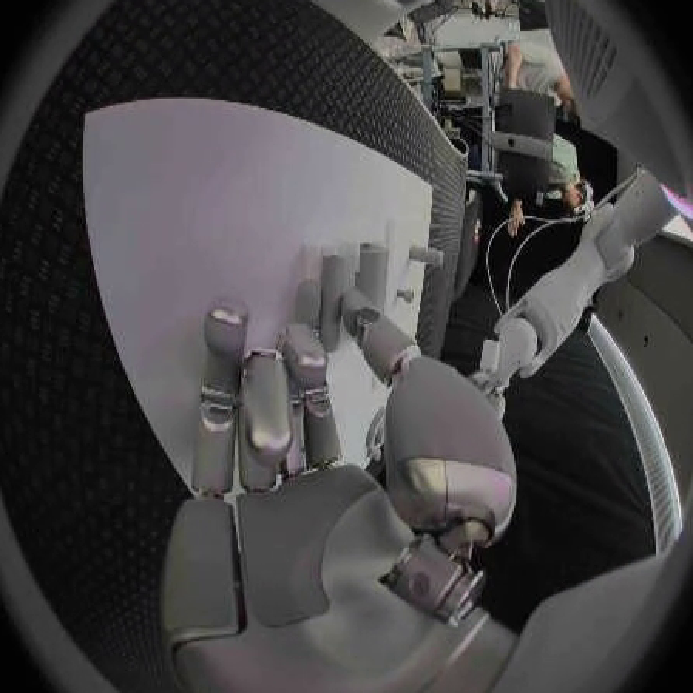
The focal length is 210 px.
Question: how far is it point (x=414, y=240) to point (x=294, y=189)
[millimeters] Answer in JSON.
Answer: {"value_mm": 202}

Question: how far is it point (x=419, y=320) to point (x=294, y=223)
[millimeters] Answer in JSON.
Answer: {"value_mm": 318}

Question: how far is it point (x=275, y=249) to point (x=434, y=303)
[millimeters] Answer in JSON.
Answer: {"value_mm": 436}

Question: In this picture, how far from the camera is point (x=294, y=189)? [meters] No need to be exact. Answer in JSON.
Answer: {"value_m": 0.11}

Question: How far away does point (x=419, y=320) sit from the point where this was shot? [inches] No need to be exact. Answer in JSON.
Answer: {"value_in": 15}

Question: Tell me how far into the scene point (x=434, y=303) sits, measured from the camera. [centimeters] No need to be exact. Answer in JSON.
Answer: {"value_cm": 46}

